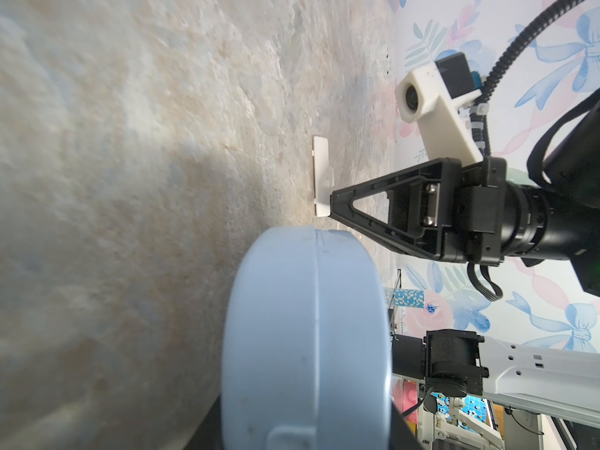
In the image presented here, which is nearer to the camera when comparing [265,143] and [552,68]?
[265,143]

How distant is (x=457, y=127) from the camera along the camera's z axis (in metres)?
0.185

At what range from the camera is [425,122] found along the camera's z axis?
0.677ft

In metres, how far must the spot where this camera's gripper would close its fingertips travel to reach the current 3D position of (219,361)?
0.039

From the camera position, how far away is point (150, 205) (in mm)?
83

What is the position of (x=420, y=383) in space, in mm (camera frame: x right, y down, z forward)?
(210, 259, 429)

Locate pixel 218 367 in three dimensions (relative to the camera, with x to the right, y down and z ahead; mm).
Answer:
(-35, 58, 108)

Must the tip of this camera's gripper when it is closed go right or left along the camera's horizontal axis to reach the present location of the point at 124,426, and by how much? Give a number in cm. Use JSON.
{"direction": "left", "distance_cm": 5.4}

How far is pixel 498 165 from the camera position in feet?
0.512

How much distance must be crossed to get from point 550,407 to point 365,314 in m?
0.469

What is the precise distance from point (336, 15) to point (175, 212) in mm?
247

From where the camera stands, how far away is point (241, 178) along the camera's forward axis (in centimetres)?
12.2

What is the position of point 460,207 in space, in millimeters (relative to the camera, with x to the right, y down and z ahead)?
(109, -11, 169)

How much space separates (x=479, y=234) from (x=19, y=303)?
8.11 inches

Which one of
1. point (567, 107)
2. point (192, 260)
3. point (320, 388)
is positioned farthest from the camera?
point (567, 107)

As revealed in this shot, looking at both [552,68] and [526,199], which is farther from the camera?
[552,68]

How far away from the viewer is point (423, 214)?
179 millimetres

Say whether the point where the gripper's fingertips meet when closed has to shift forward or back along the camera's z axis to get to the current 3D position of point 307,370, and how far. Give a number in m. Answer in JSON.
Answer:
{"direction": "back", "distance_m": 0.038}

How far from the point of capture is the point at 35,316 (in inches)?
2.32

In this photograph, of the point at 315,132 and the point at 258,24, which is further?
the point at 315,132

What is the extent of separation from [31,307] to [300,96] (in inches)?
6.55

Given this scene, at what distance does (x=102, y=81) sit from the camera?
7.2 centimetres

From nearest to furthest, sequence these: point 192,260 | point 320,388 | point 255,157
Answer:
point 320,388, point 192,260, point 255,157

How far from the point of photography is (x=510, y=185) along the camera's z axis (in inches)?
7.24

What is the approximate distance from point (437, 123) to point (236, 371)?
0.215 m

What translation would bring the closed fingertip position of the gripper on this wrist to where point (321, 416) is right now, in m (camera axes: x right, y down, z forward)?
(0.003, -0.012, -0.039)

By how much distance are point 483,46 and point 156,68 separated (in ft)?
2.459
